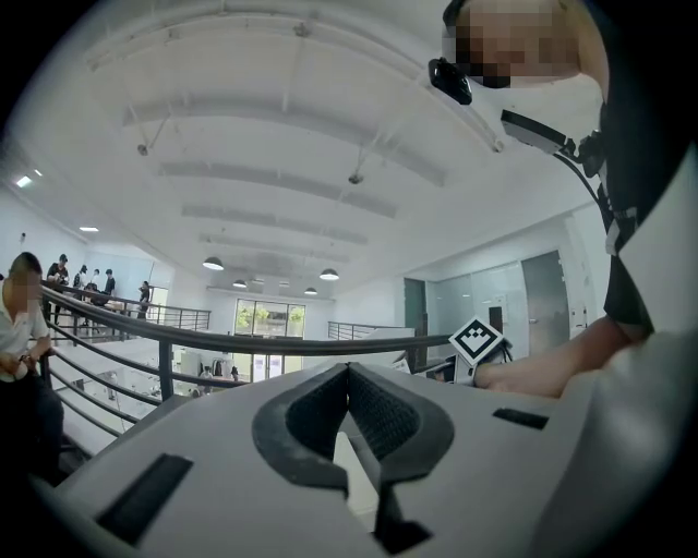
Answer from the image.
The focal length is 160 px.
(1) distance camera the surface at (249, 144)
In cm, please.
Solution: 220.6
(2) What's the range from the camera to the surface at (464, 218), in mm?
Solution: 2436
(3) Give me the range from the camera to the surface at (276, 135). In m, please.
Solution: 2.122
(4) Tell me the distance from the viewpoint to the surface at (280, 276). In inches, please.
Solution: 284.9
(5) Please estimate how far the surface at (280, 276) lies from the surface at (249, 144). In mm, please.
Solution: 5669
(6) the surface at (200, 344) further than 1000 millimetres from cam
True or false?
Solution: False
